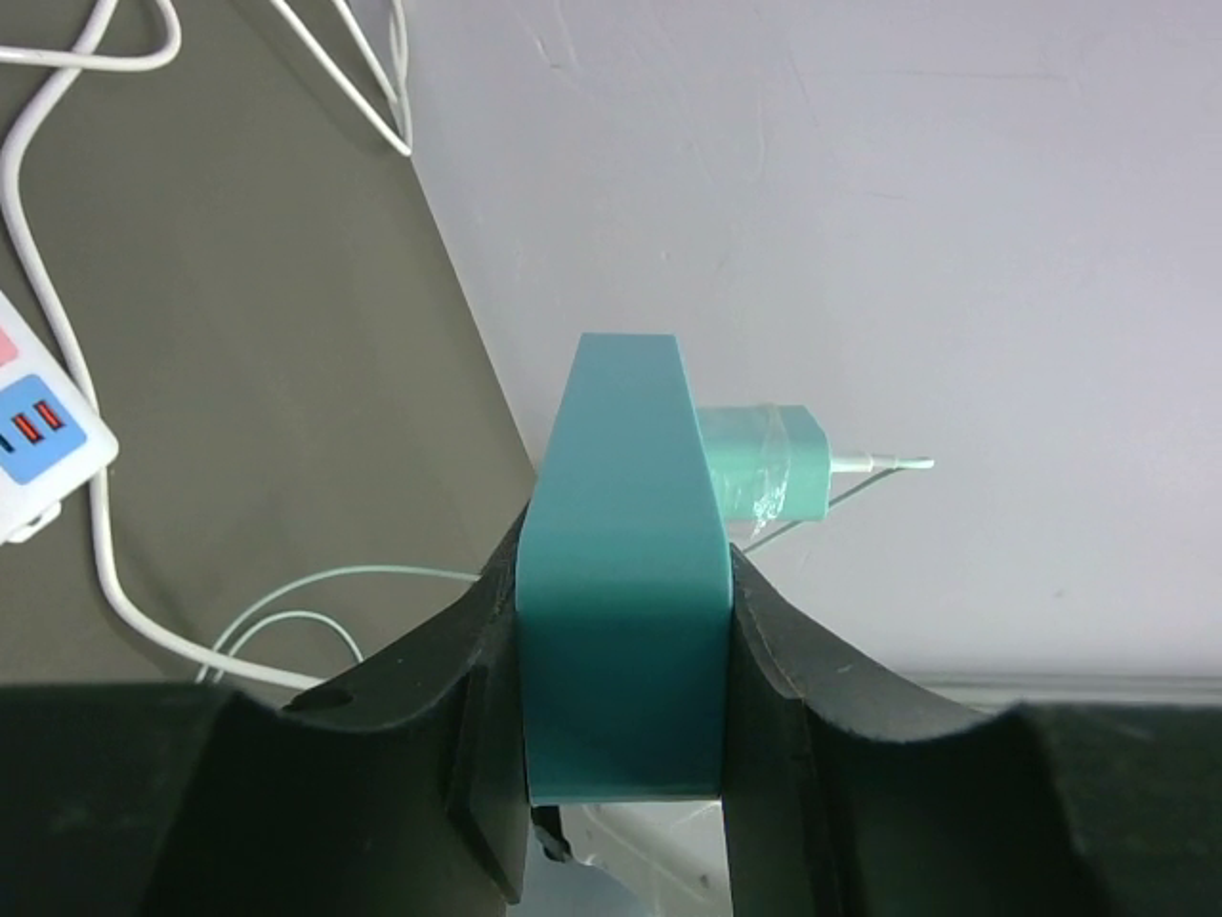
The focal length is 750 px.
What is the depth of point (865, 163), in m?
0.555
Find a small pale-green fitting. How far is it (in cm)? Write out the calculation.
Location: (768, 463)
Edges: (814, 416), (818, 519)
Span in the image = √((818 - 814)² + (519 - 416)²) = 103 px
Actual span ≈ 3.0 cm
Distance from the camera = focal length × actual span / span in the image = 750 × 3.0 / 103 = 21.8 cm
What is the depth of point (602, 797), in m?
0.112
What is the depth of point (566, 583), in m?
0.104
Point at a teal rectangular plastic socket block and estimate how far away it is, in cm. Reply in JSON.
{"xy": [625, 447], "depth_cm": 14.3}
